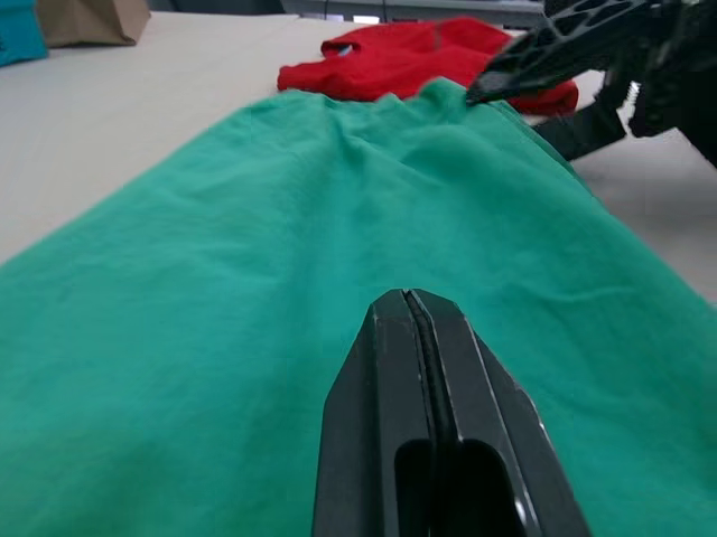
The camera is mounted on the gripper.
The spot at pixel (176, 200) further away than the spot at pixel (408, 48)? (Y/N)
Answer:
N
Along the viewing direction, how far away is the spot at pixel (486, 111) in cm?
Answer:
~19.8 centimeters
Using depth, how far is the spot at pixel (238, 321) from the spot at pixel (176, 200) in cm?
Answer:
~6.5 centimeters
What depth would a depth sensor at the camera report for the spot at pixel (408, 154) in cm?
Answer:
~19.7 centimeters
How far does the spot at pixel (238, 321) lie from the point of view of this shot in cm?
Answer:
~11.0 centimeters
Please tell me whether the spot at pixel (270, 373) or the spot at pixel (403, 150) is farther from the camera.
Answer:
the spot at pixel (403, 150)
